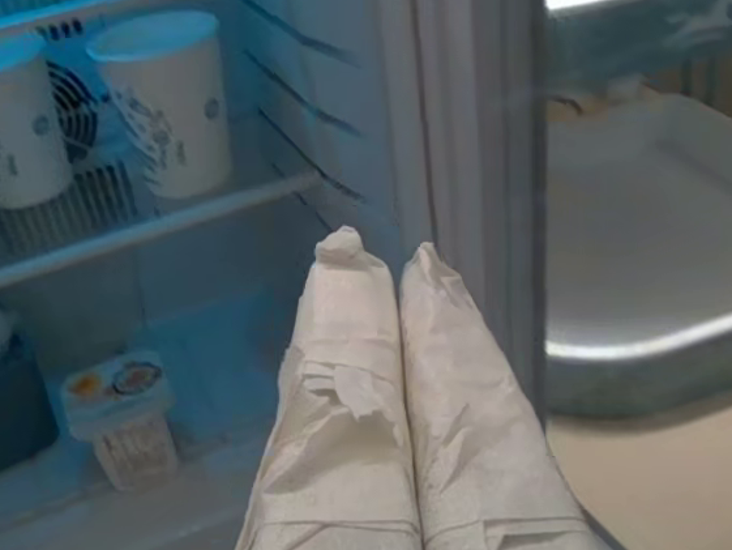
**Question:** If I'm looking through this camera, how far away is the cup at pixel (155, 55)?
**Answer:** 17 inches.

